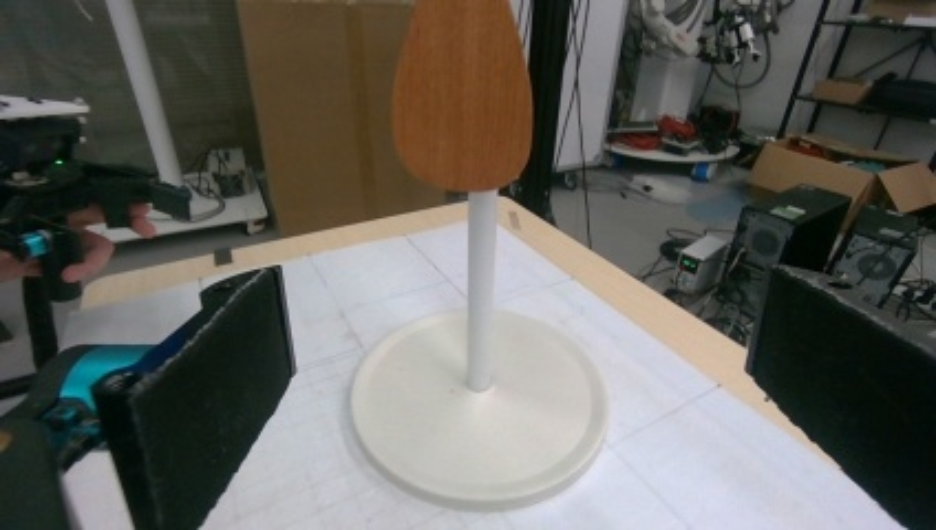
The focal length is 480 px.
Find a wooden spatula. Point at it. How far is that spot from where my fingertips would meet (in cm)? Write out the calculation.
Where the fingertips would meet: pixel (505, 292), depth ~ 11.2 cm
Wooden spatula: pixel (462, 102), depth ~ 24.2 cm
Ahead = object depth - fingertip depth = 24.2 - 11.2 = 13.0 cm
Right of the fingertips ~ -1.2 cm
Down from the fingertips ~ -8.8 cm
Distance = sqrt(ahead**2 + right**2 + down**2) = sqrt(13.0**2 + (-1.2)**2 + (-8.8)**2) = 15.7 cm
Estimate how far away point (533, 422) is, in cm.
36.0
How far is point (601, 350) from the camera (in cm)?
45.1
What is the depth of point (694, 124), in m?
2.920
